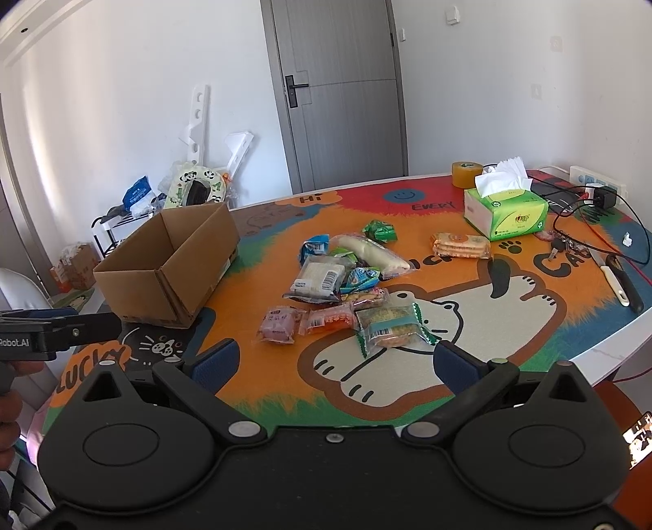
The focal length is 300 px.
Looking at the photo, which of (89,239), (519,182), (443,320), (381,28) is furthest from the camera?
(89,239)

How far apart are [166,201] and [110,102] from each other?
99.0 centimetres

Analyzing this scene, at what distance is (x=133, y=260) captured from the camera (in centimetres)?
43.5

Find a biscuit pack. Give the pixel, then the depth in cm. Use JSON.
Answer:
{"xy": [461, 246], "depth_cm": 42.3}

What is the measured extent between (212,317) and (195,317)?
25 millimetres

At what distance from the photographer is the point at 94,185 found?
1.813 m

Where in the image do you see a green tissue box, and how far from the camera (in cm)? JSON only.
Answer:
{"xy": [505, 208], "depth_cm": 42.5}

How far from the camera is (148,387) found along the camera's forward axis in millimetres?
74

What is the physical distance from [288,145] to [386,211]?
1.608 meters

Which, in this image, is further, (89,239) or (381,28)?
(89,239)

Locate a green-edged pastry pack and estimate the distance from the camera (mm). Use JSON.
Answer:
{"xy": [391, 326], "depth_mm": 309}

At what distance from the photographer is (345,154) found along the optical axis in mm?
2074

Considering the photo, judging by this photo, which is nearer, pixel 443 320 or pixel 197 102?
pixel 443 320

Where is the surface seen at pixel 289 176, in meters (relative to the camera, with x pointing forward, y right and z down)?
(2.087, -0.319, -0.661)

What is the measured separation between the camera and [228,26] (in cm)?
144.2

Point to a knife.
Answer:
[624, 281]

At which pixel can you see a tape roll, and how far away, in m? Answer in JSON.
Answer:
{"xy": [467, 173], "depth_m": 0.649}

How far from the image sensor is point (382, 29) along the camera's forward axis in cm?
160.1

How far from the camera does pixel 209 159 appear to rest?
6.278 ft

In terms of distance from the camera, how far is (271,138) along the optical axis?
1923 mm

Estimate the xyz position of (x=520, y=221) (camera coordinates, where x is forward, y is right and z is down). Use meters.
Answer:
(0.440, 0.311, -0.079)

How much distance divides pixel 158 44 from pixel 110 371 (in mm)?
2340

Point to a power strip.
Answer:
(596,181)
